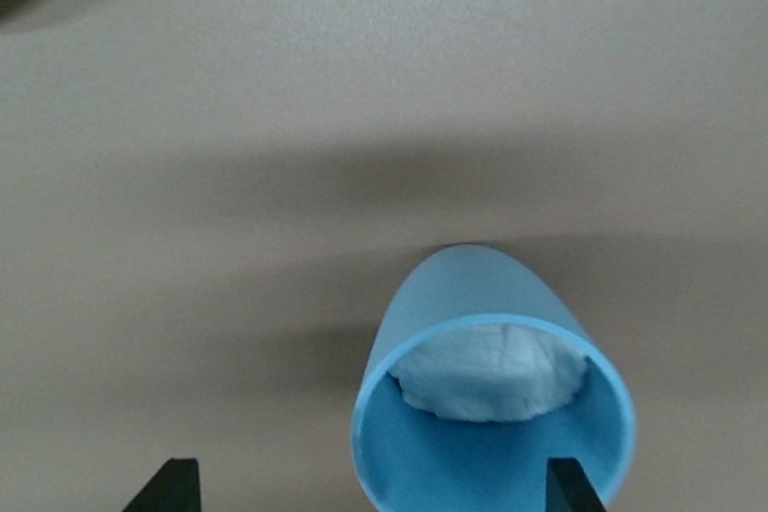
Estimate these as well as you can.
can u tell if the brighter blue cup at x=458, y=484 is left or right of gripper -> It's right for the brighter blue cup at x=458, y=484.
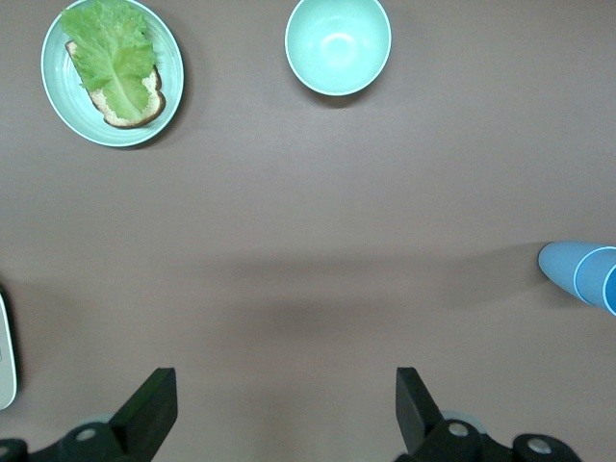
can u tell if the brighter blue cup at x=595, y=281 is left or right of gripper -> It's right for the brighter blue cup at x=595, y=281.
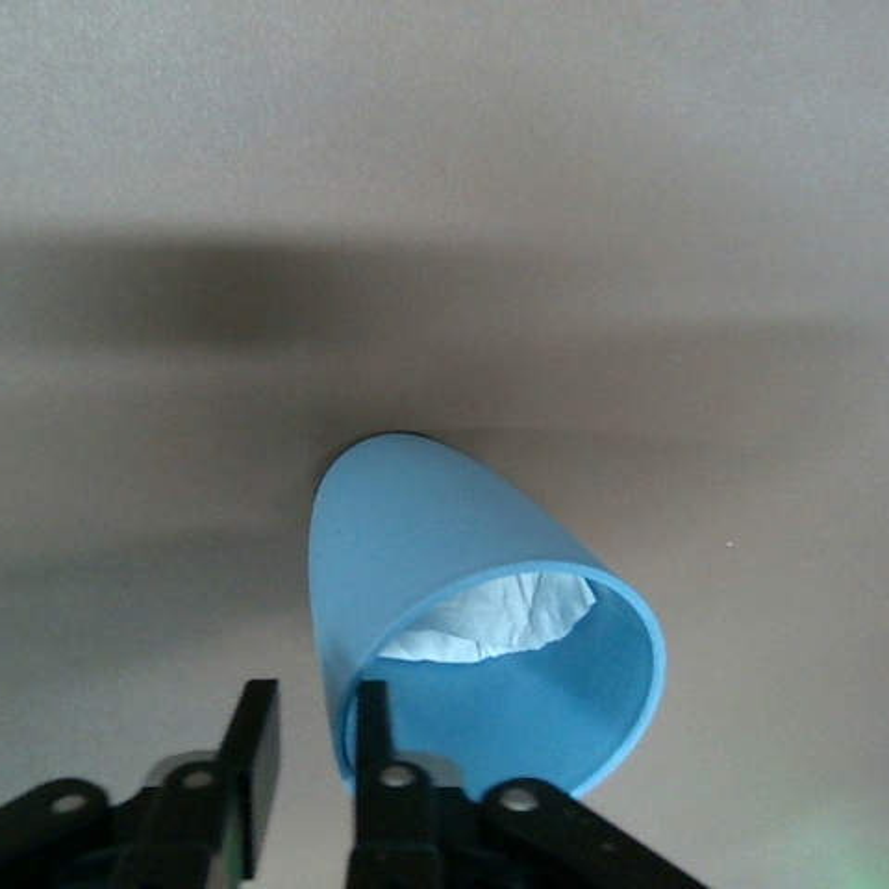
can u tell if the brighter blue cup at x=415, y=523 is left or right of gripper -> It's right for the brighter blue cup at x=415, y=523.
